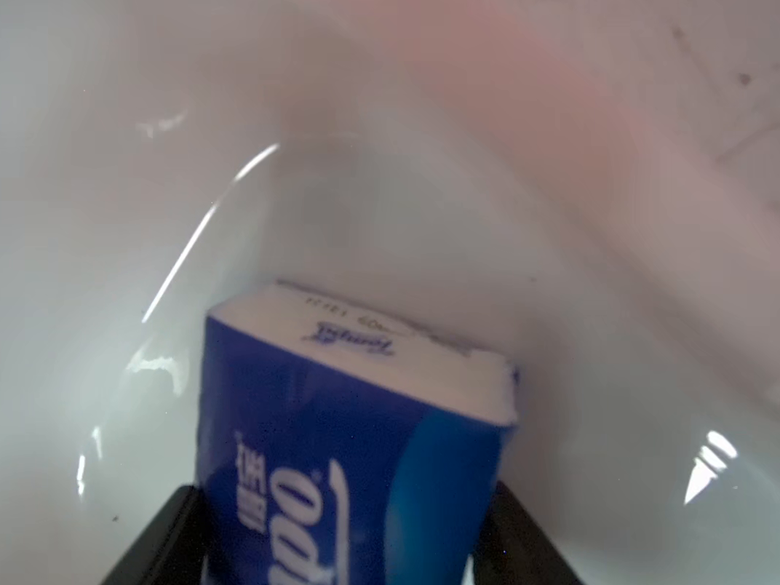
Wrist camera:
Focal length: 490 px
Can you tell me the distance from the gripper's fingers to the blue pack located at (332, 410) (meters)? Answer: 0.032
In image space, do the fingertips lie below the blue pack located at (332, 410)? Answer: yes
